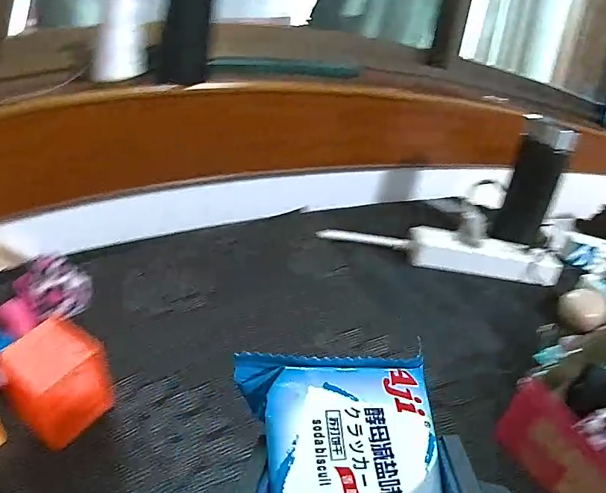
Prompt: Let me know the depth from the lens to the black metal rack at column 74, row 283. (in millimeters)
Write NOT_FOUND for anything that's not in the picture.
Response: NOT_FOUND

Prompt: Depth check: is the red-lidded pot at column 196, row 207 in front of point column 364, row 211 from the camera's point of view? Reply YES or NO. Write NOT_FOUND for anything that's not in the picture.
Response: NOT_FOUND

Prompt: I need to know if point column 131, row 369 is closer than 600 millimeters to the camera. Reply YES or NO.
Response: YES

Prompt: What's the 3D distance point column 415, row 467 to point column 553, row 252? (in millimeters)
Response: Close to 610 millimeters.

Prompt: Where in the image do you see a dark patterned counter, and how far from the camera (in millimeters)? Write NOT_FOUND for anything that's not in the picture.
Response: column 175, row 325, 360 millimeters

